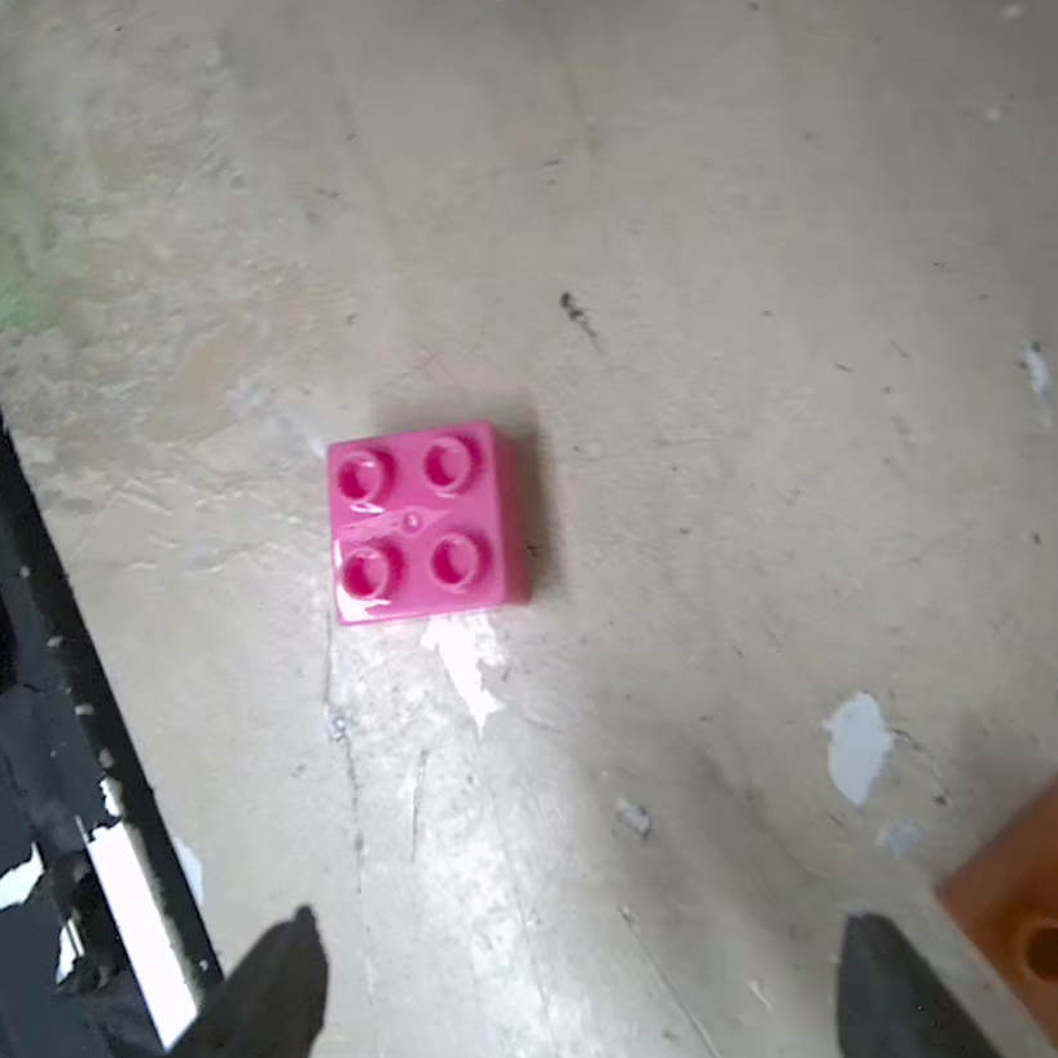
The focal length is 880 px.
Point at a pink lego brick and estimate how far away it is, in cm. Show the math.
Pixel: (427, 554)
Edges: (410, 433), (435, 615)
Apparent size = √((435 - 410)² + (615 - 433)²) = 184 px
Real size ≈ 3.1 cm
Distance = focal length · real size / apparent size = 880 · 3.1 / 184 = 14.8 cm
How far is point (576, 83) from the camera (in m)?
0.186
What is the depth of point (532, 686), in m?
0.170
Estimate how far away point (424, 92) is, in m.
0.191
